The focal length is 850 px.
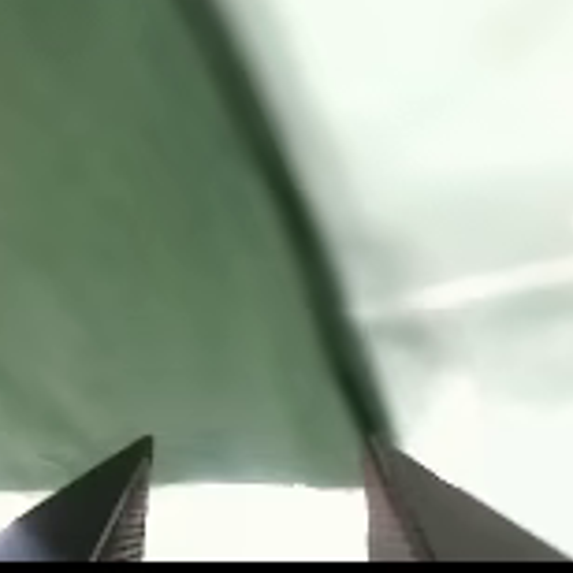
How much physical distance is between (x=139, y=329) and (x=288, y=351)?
51 mm

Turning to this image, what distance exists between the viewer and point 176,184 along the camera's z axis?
21.0 cm

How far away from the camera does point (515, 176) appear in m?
0.160

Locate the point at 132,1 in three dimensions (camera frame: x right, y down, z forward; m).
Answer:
(-0.035, -0.065, 0.194)

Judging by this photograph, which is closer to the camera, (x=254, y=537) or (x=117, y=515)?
(x=117, y=515)

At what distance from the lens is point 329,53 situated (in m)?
0.171

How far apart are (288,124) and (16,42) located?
0.276 ft

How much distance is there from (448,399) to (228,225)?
0.215 ft

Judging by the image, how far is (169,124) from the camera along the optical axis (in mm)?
203

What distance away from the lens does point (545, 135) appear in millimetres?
154

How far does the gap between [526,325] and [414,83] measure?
5.3cm

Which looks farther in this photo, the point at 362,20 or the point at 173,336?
the point at 173,336

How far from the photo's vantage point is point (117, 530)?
0.517 ft

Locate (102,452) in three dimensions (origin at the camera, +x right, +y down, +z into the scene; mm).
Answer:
(-61, 55, 281)

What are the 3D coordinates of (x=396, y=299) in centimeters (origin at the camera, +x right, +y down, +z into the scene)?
(2.4, 0.3, 18.8)

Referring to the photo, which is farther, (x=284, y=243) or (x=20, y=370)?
(x=20, y=370)

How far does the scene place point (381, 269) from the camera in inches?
7.35

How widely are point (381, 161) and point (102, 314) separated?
109 mm

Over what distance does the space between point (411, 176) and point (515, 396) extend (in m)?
0.052

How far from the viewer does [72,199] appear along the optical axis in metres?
0.234

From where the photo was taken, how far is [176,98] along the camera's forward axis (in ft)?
0.650
